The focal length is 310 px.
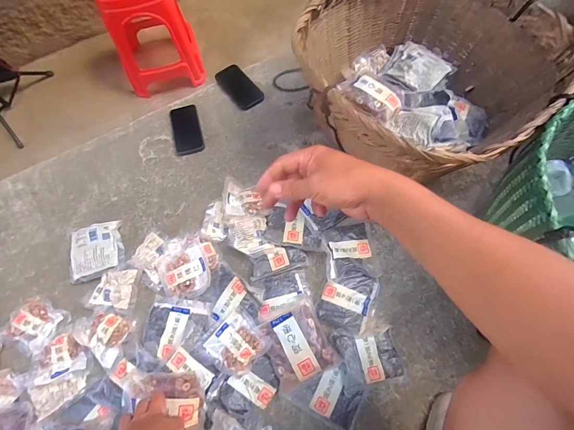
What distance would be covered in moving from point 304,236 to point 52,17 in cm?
166.6

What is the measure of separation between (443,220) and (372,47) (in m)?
0.72

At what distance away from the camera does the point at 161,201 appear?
80.0cm

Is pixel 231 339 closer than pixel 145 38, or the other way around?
pixel 231 339

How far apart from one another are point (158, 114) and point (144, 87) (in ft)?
2.43

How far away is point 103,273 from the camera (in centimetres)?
71.5

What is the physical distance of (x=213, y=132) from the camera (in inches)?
34.26

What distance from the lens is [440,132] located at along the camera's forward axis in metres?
0.71

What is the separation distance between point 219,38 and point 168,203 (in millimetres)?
1233

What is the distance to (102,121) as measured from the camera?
1.43 m

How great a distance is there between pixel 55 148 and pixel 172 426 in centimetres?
135.1

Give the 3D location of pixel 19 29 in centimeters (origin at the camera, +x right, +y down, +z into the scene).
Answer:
(-123.0, -85.3, 142.7)

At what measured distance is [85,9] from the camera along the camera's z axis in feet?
4.95

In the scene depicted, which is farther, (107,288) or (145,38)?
(145,38)

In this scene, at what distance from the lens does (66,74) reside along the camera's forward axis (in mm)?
1581

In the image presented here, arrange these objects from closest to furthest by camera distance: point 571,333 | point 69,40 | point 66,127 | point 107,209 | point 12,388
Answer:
1. point 571,333
2. point 12,388
3. point 107,209
4. point 66,127
5. point 69,40

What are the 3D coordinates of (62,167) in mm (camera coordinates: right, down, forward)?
(-610, -129, 843)

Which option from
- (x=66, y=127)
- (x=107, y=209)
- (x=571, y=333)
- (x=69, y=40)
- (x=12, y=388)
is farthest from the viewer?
(x=69, y=40)

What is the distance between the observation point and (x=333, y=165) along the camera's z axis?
13.49 inches

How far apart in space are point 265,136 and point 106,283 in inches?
21.19

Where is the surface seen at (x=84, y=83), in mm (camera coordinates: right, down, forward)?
(-998, -649, 1533)

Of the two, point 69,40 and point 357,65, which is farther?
point 69,40

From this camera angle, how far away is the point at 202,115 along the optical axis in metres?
0.89
